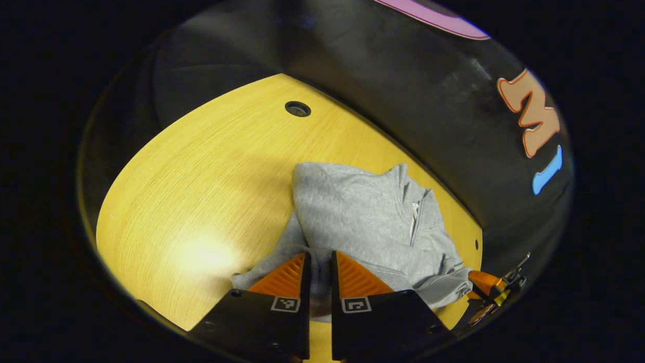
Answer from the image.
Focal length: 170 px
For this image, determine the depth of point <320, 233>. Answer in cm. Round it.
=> Approximately 17 centimeters
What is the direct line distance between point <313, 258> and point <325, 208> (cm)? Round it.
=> Approximately 7 centimeters
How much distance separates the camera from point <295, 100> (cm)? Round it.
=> Approximately 30 centimeters
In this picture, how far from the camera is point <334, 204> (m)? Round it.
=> Approximately 0.19 meters
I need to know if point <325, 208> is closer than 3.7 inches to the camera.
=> No
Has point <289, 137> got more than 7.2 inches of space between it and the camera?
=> Yes
